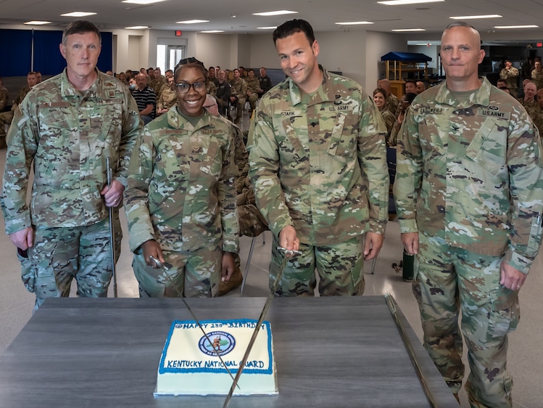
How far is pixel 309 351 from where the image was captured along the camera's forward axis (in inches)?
59.4

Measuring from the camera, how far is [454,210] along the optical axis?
226 cm

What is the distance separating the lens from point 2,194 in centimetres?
256

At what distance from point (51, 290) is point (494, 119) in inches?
79.7

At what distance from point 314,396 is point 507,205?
4.21 ft

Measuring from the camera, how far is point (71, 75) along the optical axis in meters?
2.62

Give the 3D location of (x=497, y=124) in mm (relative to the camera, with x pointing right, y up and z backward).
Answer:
(831, 292, -2145)

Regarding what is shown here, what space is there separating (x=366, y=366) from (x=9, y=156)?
1.87 meters

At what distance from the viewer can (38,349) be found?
1.51 m

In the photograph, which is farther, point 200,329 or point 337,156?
point 337,156

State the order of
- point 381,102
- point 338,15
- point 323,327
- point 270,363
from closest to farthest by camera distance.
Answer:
point 270,363
point 323,327
point 381,102
point 338,15

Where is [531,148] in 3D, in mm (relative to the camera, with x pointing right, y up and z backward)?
(939, 201, -2111)

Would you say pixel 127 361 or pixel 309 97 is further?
pixel 309 97

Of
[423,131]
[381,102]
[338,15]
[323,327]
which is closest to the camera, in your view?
[323,327]

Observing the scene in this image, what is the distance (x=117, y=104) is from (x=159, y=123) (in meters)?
0.43

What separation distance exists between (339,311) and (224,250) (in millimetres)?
868

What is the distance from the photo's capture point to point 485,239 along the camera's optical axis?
7.27 feet

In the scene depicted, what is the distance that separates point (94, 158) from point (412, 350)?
1736 mm

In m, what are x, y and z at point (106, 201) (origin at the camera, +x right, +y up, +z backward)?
(-0.75, 0.01, -2.66)

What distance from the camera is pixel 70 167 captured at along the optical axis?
2.61 m

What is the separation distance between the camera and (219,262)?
2507 mm

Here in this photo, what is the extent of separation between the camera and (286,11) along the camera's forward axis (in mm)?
14380
